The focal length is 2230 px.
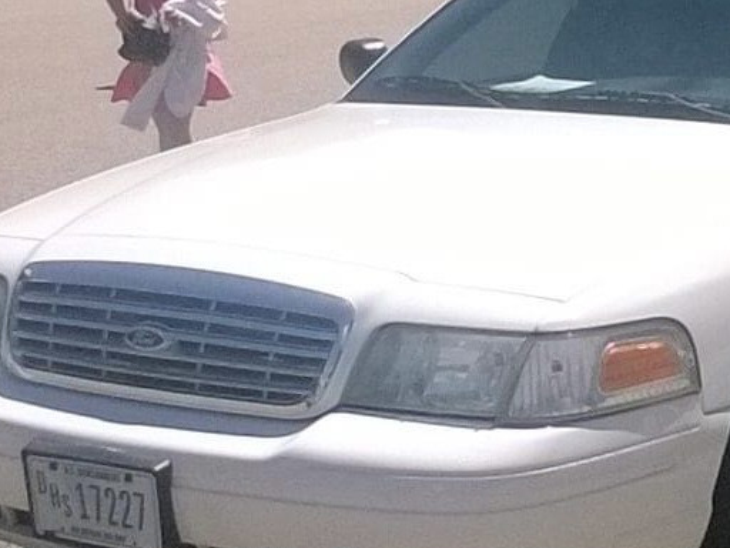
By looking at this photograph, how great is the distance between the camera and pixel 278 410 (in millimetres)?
4308

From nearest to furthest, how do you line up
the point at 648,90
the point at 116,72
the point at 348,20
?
the point at 648,90 → the point at 116,72 → the point at 348,20

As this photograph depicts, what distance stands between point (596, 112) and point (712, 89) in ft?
1.03

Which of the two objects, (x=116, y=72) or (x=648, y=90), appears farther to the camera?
(x=116, y=72)

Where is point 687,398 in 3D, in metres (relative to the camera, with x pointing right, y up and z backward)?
(0.63, -0.25, -4.37)

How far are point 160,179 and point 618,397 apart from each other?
1.42 metres

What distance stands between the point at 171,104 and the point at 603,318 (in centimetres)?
664

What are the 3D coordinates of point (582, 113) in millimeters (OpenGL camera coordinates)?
(537, 397, -5513)

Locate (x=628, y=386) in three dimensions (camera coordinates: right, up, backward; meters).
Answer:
(0.50, -0.22, -4.28)

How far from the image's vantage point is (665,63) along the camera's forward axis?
5730 millimetres

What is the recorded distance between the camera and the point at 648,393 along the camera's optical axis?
170 inches

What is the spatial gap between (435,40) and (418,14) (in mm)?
25157

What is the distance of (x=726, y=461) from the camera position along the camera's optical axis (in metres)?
4.56

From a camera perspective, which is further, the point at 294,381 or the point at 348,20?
the point at 348,20

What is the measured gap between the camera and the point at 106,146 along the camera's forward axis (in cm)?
1536

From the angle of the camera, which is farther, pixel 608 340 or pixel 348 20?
pixel 348 20

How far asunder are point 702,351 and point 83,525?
1.27m

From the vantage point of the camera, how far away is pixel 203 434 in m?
4.34

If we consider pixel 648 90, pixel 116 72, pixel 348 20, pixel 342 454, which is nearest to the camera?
pixel 342 454

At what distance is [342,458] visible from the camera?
4176 mm

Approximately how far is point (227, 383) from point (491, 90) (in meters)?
1.75

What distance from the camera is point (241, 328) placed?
4380mm

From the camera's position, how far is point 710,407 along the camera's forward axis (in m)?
4.42
